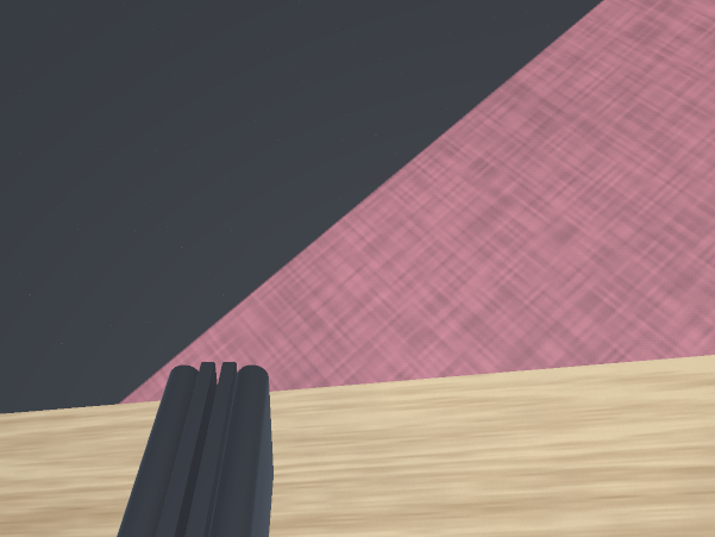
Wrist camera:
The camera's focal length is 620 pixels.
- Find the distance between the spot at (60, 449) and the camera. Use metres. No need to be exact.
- 0.3 m
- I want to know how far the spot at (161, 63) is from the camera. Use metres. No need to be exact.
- 1.6 m
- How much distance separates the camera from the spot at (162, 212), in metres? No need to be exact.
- 1.4 m
